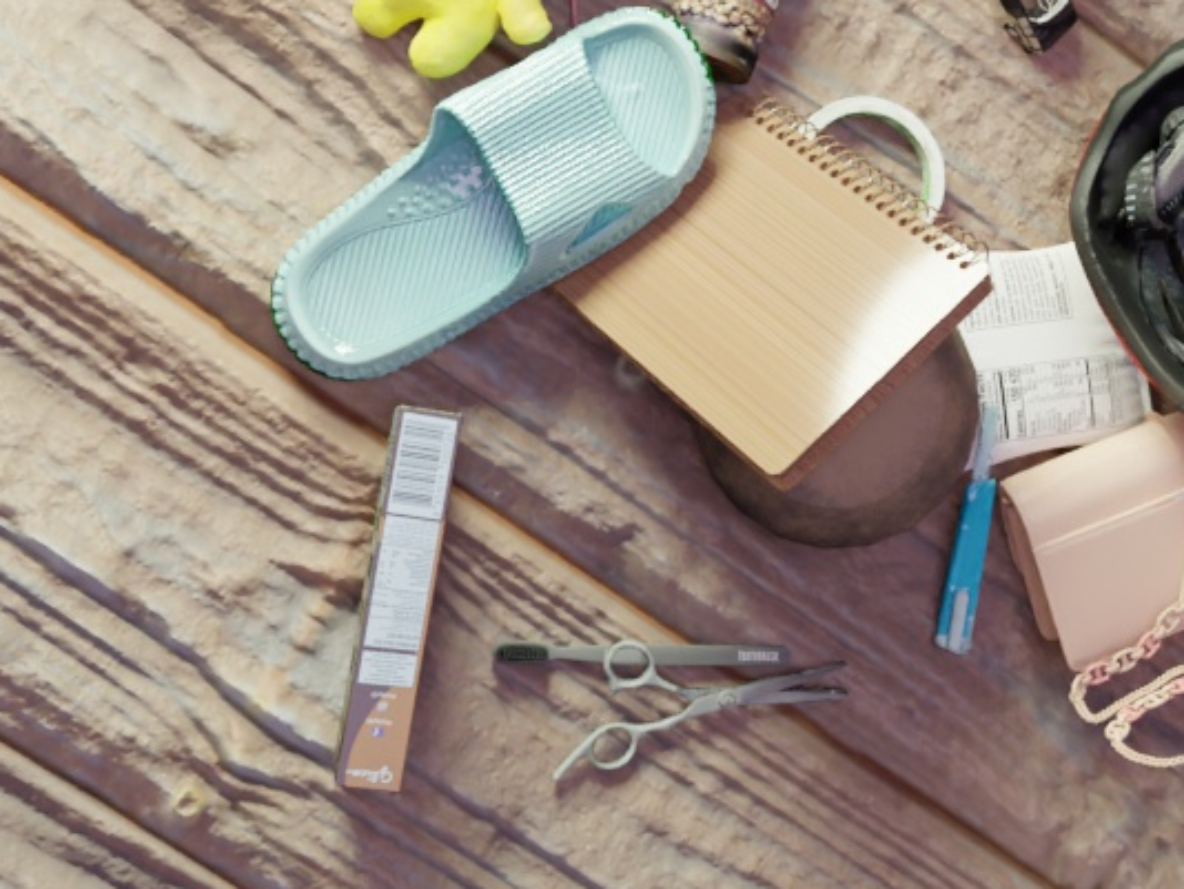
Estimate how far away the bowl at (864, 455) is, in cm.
112.6
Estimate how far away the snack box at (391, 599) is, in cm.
105.6
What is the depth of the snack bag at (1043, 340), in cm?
119.2
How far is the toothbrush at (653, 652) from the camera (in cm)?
112.9
